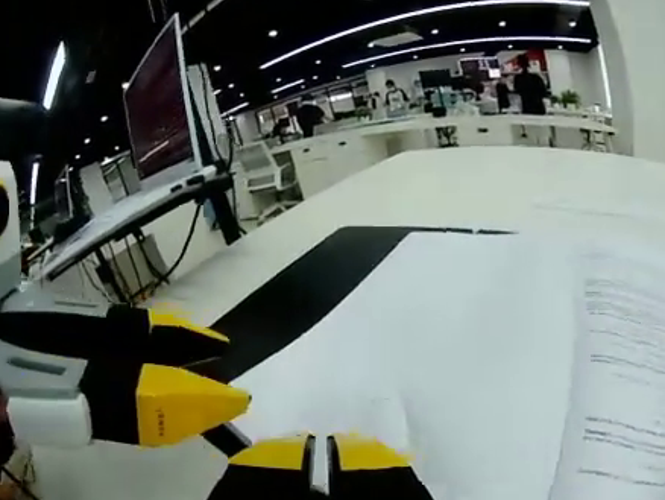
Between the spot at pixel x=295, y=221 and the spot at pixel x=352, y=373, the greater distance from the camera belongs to the spot at pixel x=295, y=221.
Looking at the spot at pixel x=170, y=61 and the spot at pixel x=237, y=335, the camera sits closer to the spot at pixel x=237, y=335.
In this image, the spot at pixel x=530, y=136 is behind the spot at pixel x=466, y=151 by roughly one hundred eight inches.
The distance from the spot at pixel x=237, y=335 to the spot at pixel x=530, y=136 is one hundred eighty-four inches.
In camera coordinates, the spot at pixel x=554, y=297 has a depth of seven inches.
